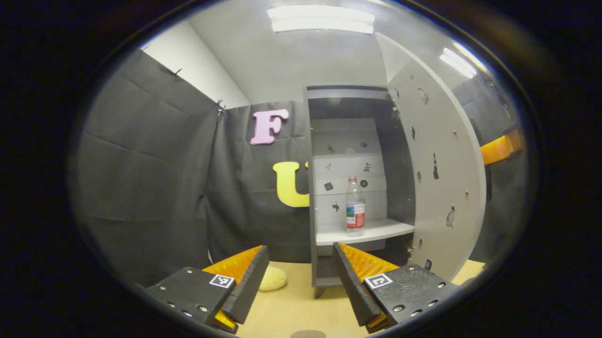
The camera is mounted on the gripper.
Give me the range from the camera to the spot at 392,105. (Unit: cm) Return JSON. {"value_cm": 54.5}
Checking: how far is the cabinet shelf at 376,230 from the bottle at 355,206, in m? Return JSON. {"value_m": 0.163}
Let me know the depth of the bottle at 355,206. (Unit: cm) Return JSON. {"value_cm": 50.7}
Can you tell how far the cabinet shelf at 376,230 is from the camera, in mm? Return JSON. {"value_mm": 504}
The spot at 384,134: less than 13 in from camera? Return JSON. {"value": false}
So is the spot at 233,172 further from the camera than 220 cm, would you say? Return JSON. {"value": false}
